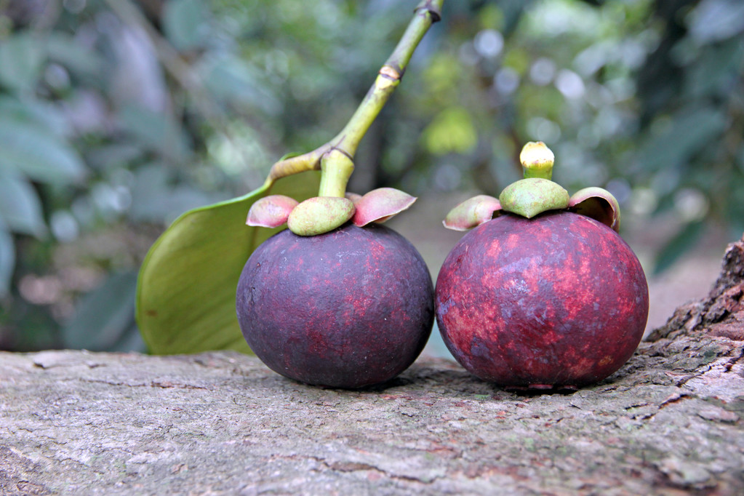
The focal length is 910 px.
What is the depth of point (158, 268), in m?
0.300
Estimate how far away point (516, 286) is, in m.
0.246
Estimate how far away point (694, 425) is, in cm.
22.4
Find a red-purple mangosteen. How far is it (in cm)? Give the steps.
Location: (540, 284)
Opposite edges: (524, 148), (556, 387)
Size in pixels = √((556 - 524)² + (387 - 148)²) = 241 px
Physical size ≈ 6.7 cm
Depth = focal length × physical size / size in pixels = 910 × 6.7 / 241 = 25.3 cm
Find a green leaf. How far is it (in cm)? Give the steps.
Location: (204, 273)
Opposite edges: (150, 350), (309, 172)
Size in pixels = √((309 - 150)² + (350 - 172)²) = 239 px
Physical size ≈ 8.2 cm
Depth = focal length × physical size / size in pixels = 910 × 8.2 / 239 = 31.2 cm
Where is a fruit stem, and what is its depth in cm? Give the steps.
Location: (334, 173)
Opposite edges: (329, 196), (340, 150)
Size in pixels = √((340 - 329)² + (196 - 150)²) = 47 px
Physical size ≈ 1.4 cm
Depth = focal length × physical size / size in pixels = 910 × 1.4 / 47 = 27.1 cm
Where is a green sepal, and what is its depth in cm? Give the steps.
Location: (534, 197)
Opposite edges: (498, 199), (568, 195)
Size in pixels = √((568 - 498)² + (199 - 195)²) = 70 px
Physical size ≈ 2.0 cm
Depth = focal length × physical size / size in pixels = 910 × 2.0 / 70 = 26.0 cm
